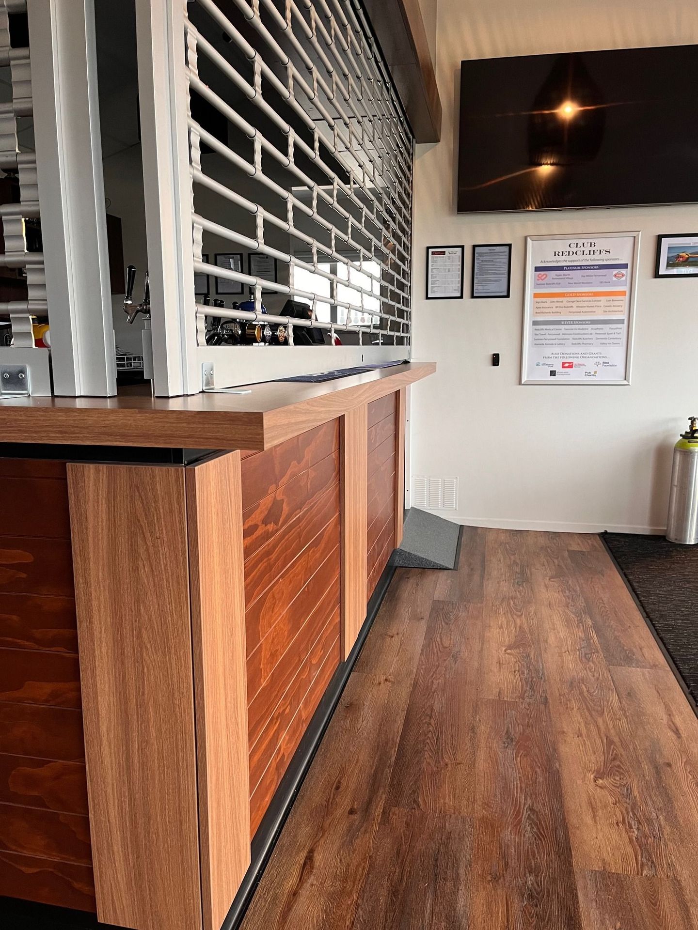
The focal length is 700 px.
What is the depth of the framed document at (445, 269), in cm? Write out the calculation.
Edges: (445, 246), (445, 299)
Physical size: about 35.1 cm
Size in the image = 299 - 246 = 53 px
Distance from the camera = focal length * physical size / size in the image = 700 * 35.1 / 53 = 463.6 cm
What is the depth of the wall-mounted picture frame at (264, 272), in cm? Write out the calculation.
Edges: (263, 253), (263, 294)
Physical size: about 30.7 cm
Size in the image = 294 - 253 = 41 px
Distance from the camera = focal length * physical size / size in the image = 700 * 30.7 / 41 = 524.1 cm
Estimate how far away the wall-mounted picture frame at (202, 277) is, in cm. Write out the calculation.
Edges: (203, 254), (204, 296)
Physical size: about 32.6 cm
Size in the image = sqrt((204 - 203)^2 + (296 - 254)^2) = 42 px
Distance from the camera = focal length * physical size / size in the image = 700 * 32.6 / 42 = 543.3 cm
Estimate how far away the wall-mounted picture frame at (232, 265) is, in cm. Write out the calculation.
Edges: (229, 253), (229, 294)
Physical size: about 30.8 cm
Size in the image = 294 - 253 = 41 px
Distance from the camera = focal length * physical size / size in the image = 700 * 30.8 / 41 = 525.9 cm
